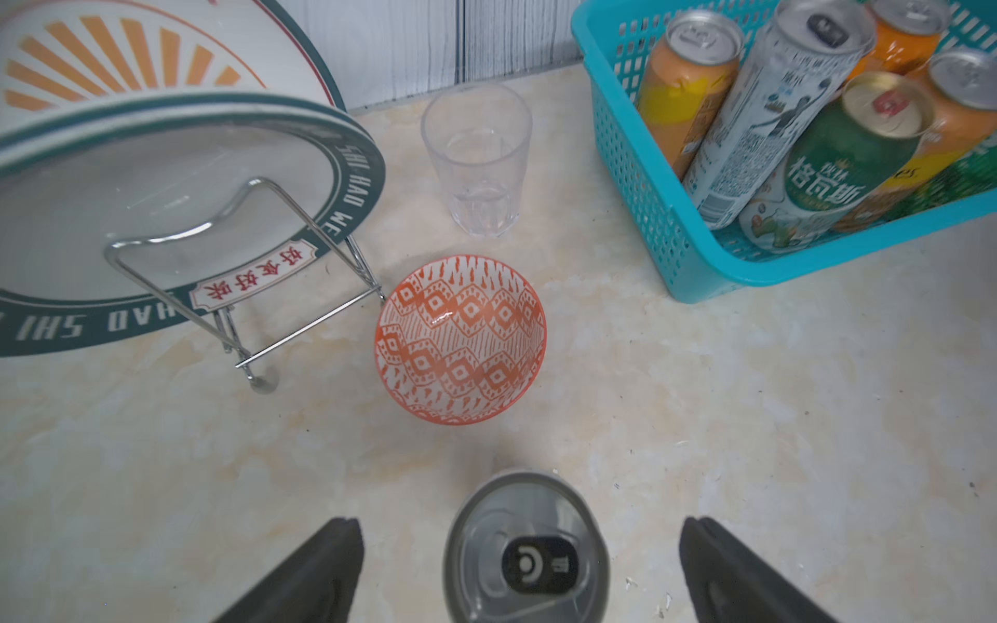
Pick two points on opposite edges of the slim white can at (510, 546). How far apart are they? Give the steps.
Physical size ~ 5.3 cm
Edge pixels: (445, 546), (606, 546)
Apparent size = 606 - 445 = 161 px
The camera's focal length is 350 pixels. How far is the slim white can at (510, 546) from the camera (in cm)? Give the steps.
Distance = focal length * physical size / apparent size = 350 * 5.3 / 161 = 11.5 cm
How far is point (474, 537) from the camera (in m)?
0.115
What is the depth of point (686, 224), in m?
0.204
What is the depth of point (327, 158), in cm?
19.1
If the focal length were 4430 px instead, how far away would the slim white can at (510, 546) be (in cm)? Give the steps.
Distance = focal length * physical size / apparent size = 4430 * 5.3 / 161 = 145.8 cm
